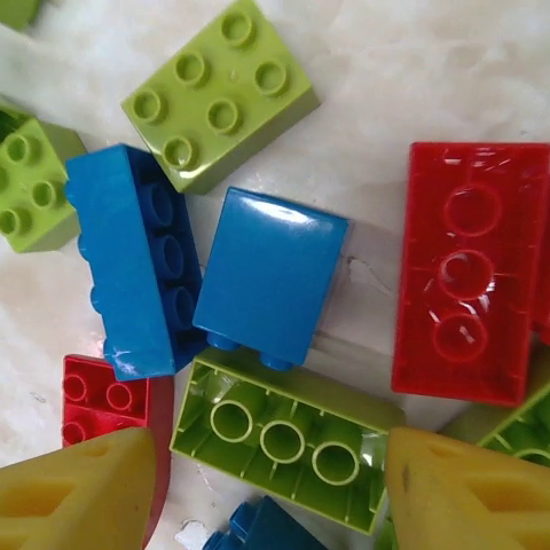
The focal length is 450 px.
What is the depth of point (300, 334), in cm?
11.4
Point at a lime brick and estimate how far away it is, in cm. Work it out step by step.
Location: (235, 88)
Edge pixels: (151, 151), (286, 46)
Span in pixels = √((286 − 151)² + (151 − 46)²) = 171 px
Real span ≈ 4.7 cm
Distance from the camera = focal length × real span / span in pixels = 450 × 4.7 / 171 = 12.4 cm
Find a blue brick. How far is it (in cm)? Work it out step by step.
Location: (135, 241)
Edge pixels: (113, 146), (167, 375)
Span in pixels = √((167 − 113)² + (375 − 146)²) = 235 px
Real span ≈ 6.4 cm
Distance from the camera = focal length × real span / span in pixels = 450 × 6.4 / 235 = 12.3 cm
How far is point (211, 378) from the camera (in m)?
0.146
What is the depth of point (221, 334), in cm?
11.9
